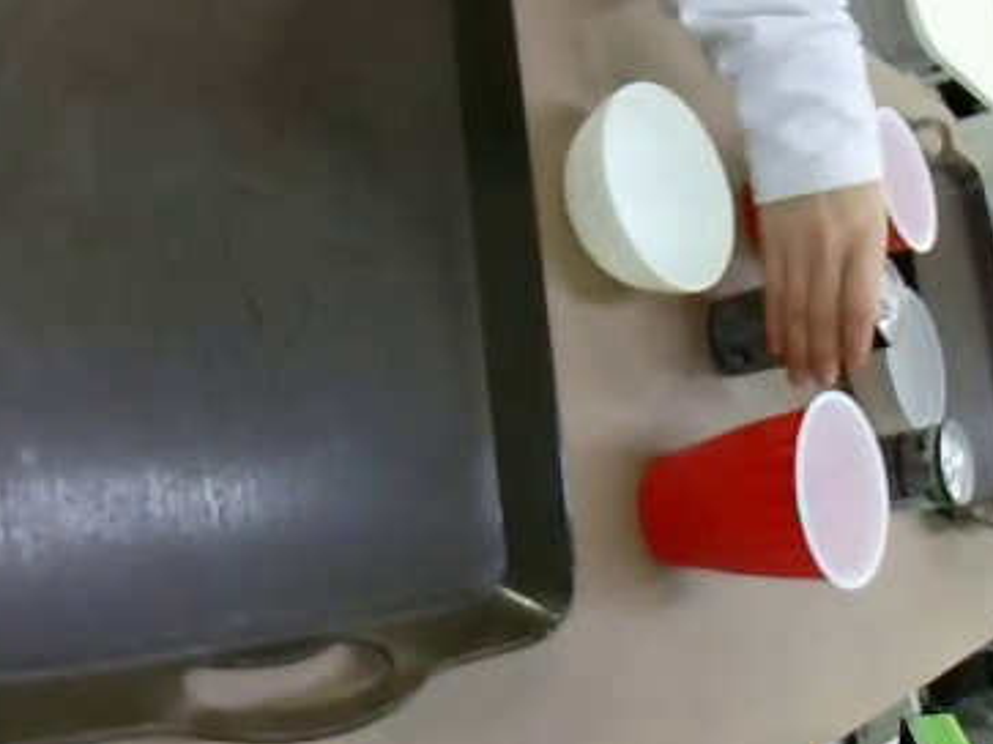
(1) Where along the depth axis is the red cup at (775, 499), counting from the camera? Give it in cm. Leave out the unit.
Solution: 45.6
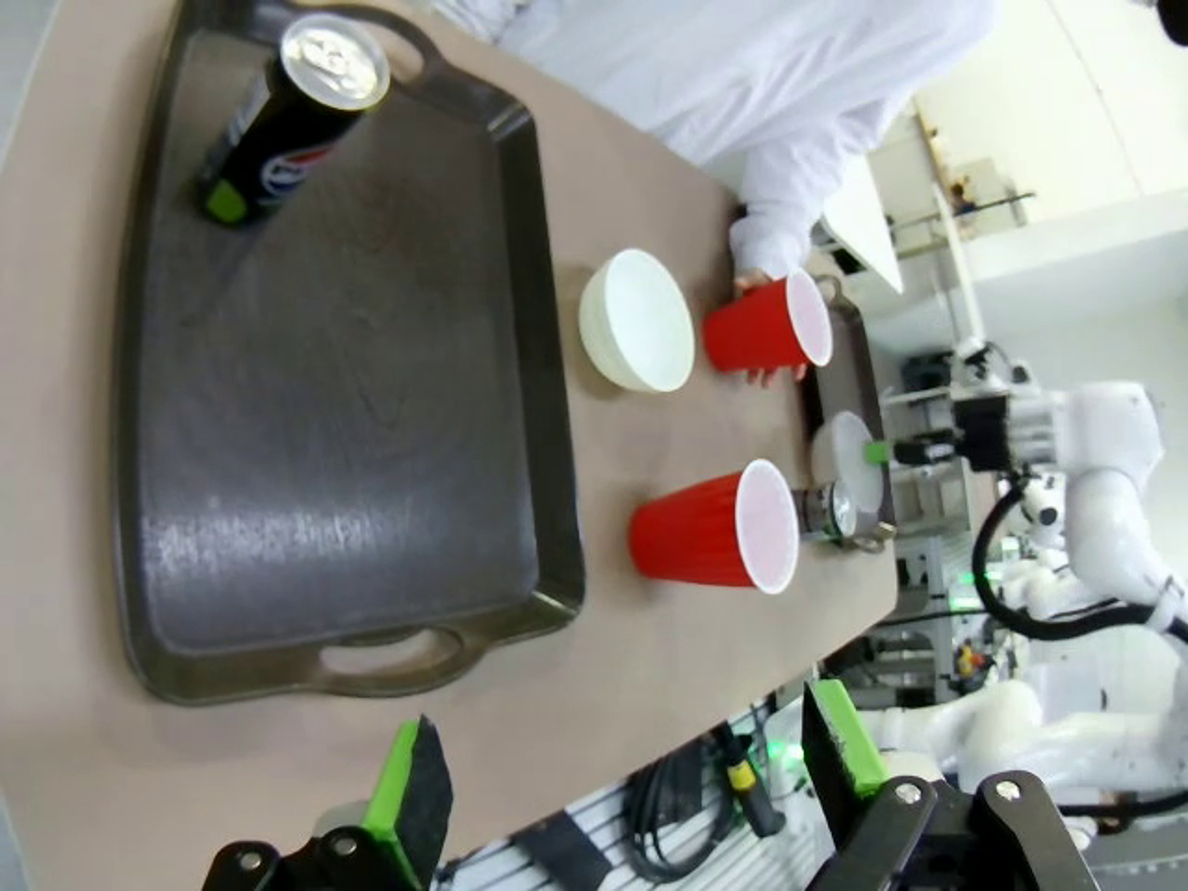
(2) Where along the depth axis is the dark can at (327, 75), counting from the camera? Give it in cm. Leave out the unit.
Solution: 22.3
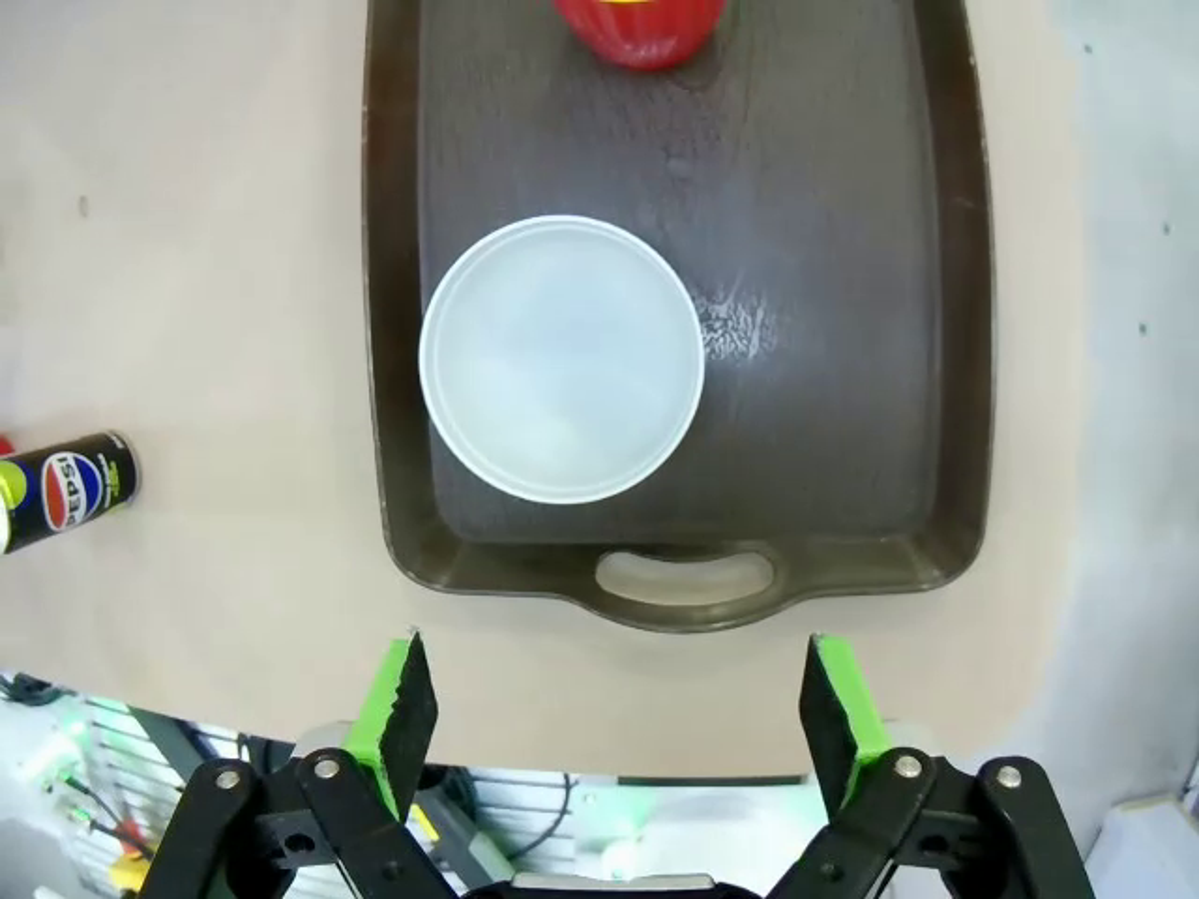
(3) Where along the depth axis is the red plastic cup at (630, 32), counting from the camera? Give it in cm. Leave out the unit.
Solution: 21.5
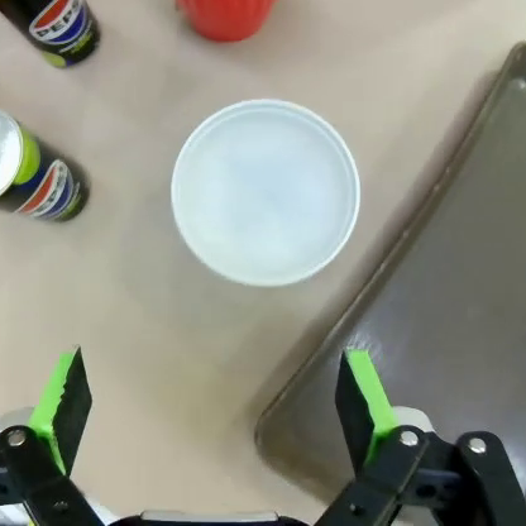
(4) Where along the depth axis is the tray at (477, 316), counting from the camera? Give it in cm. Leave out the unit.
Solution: 29.4
